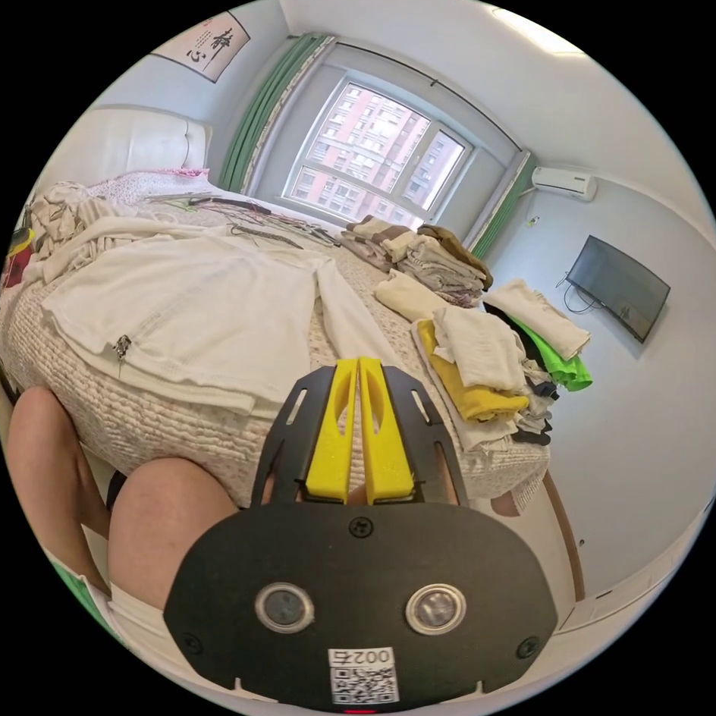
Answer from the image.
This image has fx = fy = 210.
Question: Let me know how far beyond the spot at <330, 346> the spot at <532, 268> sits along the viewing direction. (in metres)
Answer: My estimate is 1.394 m.

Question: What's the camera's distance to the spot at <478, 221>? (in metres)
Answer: Depth: 2.283 m.

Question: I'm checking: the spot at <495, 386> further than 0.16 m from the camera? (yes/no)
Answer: Yes.

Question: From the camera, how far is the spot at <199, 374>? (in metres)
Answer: It's about 0.222 m away.

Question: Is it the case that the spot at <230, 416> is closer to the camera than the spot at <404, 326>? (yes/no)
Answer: Yes.

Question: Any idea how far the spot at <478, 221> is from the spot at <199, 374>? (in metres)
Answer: It's about 3.350 m.

